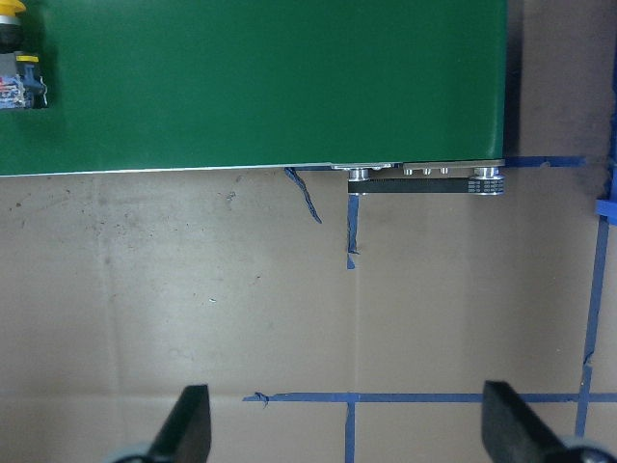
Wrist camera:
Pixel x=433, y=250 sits 17.1 inches from the camera.
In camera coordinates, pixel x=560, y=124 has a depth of 16.0 inches.
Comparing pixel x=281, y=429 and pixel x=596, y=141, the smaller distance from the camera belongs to pixel x=596, y=141.
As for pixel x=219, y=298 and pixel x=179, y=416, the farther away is pixel x=219, y=298.
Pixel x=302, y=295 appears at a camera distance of 17.6 inches.
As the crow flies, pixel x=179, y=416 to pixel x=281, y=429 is 15.3 inches.
